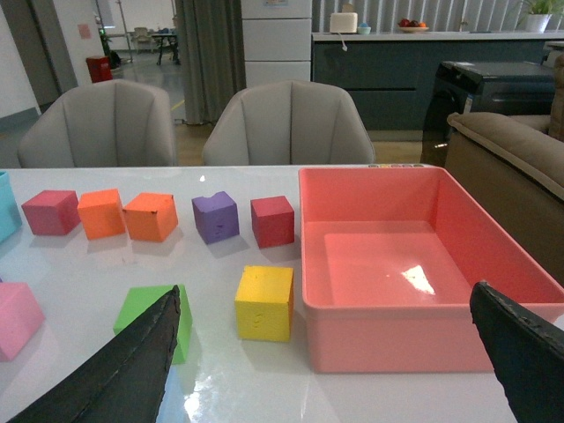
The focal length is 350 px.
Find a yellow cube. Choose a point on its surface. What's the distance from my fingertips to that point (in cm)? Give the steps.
Where the fingertips would meet: at (310, 294), depth ≈ 10.0 cm
Yellow cube: at (264, 302), depth ≈ 37.6 cm
Forward = object depth - fingertip depth = 37.6 - 10.0 = 27.6 cm
Right of the fingertips ≈ -2.7 cm
Down from the fingertips ≈ 7.0 cm
Straight-line distance = sqrt(forward^2 + right^2 + down^2) = sqrt(27.6^2 + (-2.7)^2 + 7.0^2) = 28.6 cm
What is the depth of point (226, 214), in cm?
57.2
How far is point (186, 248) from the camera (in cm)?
57.7
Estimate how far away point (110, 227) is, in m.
0.598
